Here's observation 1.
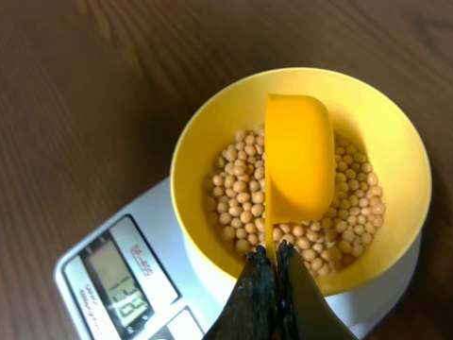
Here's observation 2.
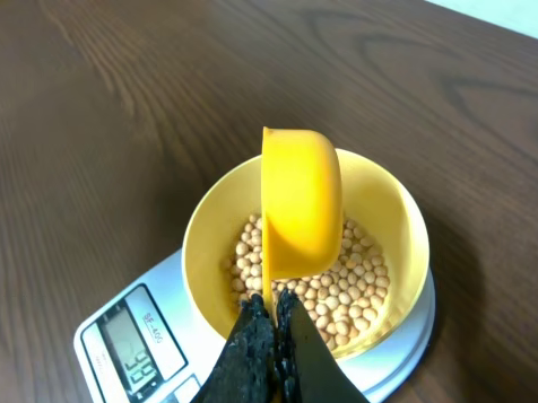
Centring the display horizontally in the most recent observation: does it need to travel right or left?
right
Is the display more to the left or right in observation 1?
left
